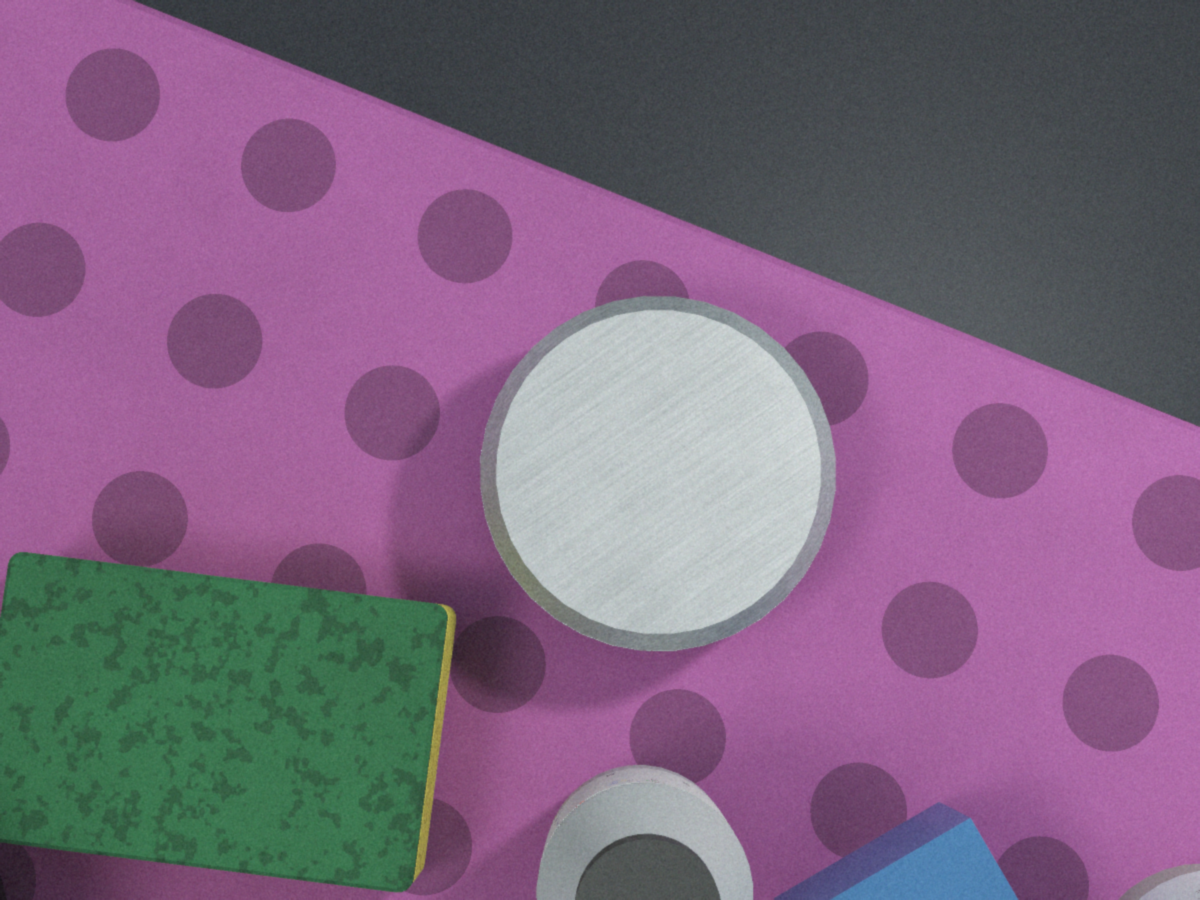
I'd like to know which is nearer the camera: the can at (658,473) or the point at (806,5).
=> can at (658,473)
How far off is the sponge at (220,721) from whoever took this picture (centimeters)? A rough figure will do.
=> 54
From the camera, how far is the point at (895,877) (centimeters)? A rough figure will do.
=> 52
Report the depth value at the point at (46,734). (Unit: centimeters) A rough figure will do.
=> 54
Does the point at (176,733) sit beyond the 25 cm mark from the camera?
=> Yes
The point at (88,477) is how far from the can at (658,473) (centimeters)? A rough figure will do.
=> 15
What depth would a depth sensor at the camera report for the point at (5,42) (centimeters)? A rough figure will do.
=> 59
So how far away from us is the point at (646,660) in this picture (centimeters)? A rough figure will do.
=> 58
